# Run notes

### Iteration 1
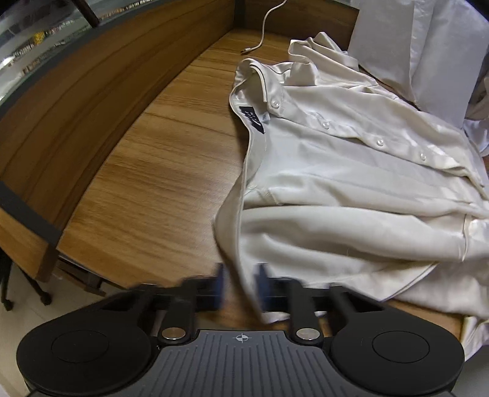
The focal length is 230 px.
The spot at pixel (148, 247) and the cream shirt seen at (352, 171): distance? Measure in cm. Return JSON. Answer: {"value_cm": 21.5}
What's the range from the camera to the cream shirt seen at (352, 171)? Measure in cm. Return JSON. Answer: {"value_cm": 22.3}
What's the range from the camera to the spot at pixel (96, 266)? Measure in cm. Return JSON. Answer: {"value_cm": 16.7}

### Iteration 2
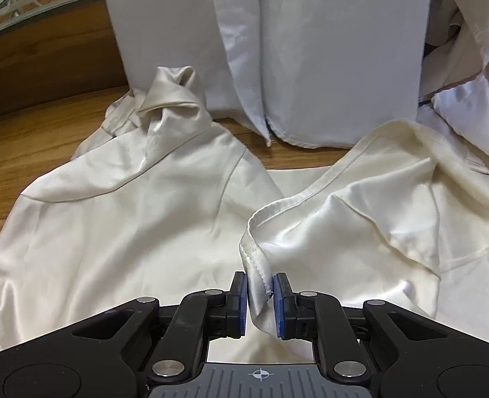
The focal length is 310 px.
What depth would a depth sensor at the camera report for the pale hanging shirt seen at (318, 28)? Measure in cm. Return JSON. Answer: {"value_cm": 22.9}
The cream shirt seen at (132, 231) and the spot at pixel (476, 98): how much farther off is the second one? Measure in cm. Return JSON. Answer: {"value_cm": 8.2}

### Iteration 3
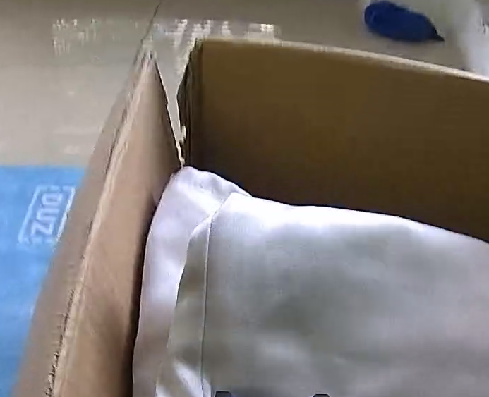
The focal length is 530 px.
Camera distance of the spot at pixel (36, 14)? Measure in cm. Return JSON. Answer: {"value_cm": 82.4}
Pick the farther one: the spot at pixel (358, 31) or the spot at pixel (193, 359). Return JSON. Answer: {"value": "spot at pixel (358, 31)"}
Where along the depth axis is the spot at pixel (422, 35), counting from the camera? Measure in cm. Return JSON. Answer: {"value_cm": 92.9}
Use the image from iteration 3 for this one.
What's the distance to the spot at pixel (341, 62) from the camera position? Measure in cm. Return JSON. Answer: {"value_cm": 26.6}
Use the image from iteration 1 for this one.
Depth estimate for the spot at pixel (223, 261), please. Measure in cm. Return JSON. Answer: {"value_cm": 18.0}
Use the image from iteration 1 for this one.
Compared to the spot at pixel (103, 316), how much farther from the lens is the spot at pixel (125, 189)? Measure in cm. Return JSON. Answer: {"value_cm": 14.1}
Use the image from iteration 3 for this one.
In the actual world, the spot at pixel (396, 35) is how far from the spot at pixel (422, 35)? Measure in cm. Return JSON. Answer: {"value_cm": 5.2}
